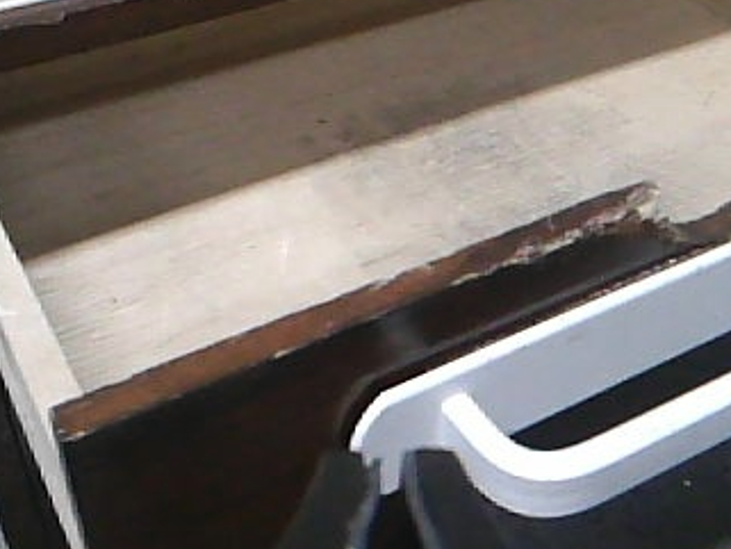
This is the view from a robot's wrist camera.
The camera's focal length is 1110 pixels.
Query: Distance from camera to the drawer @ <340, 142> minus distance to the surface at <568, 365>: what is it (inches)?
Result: Roughly 5.5 inches.
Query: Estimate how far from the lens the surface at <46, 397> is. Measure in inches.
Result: I'd say 8.8 inches.
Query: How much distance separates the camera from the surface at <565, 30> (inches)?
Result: 17.6 inches from the camera.
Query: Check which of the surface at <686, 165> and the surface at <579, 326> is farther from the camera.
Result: the surface at <686, 165>
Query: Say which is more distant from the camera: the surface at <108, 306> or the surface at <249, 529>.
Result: The surface at <108, 306> is further away.
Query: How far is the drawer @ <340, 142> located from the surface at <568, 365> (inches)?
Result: Looks like 6.5 inches.
